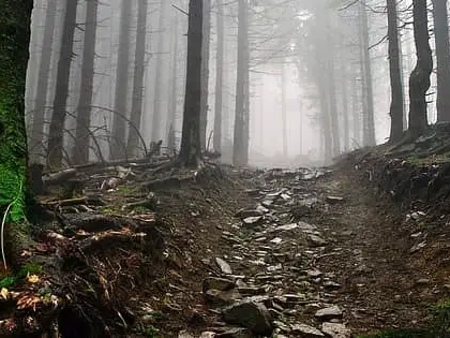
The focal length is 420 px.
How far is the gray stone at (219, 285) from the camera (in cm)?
496.5
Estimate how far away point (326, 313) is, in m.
4.348
